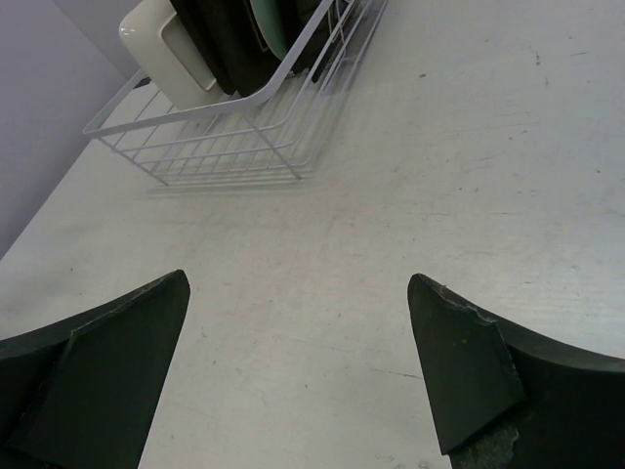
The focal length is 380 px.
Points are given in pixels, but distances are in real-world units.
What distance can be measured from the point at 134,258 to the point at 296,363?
0.292 meters

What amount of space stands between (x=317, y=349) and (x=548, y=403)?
0.241m

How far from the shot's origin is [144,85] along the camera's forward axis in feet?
2.772

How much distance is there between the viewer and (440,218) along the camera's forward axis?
0.311 meters

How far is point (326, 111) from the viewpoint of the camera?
0.467 m

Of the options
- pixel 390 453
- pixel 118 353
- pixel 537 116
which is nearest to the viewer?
pixel 118 353

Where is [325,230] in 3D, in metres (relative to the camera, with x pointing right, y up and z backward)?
(0.012, 0.010, -0.361)

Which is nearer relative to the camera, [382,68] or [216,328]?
[216,328]

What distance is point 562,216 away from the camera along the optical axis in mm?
266

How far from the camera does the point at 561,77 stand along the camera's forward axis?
0.333 metres

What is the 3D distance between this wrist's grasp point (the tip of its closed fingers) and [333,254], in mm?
193

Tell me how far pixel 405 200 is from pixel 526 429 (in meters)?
0.277

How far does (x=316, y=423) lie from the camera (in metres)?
0.265

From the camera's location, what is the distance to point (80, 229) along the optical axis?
60.1 cm

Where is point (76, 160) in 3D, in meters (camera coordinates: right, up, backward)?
(-0.512, 0.172, -0.821)

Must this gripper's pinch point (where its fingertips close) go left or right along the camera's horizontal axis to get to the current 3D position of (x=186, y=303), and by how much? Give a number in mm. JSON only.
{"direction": "left", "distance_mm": 44}

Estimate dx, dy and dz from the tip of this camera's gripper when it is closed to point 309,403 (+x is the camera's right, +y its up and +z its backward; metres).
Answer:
(0.004, -0.101, -0.127)

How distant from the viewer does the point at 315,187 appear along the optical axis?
1.314 feet

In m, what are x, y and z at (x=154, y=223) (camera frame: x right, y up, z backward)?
(-0.211, 0.023, -0.508)

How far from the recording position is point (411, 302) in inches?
5.80

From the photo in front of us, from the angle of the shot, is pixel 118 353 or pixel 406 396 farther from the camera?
pixel 406 396

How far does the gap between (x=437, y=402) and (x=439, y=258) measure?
0.186 m

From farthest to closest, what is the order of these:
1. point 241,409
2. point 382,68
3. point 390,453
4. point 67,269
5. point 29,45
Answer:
point 29,45 → point 67,269 → point 382,68 → point 241,409 → point 390,453

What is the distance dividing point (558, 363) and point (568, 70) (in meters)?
0.366

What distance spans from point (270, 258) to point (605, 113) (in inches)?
11.98

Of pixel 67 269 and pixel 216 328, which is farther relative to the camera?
pixel 67 269

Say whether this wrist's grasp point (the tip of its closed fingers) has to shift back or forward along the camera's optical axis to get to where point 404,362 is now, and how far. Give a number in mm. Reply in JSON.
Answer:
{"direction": "forward", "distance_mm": 111}
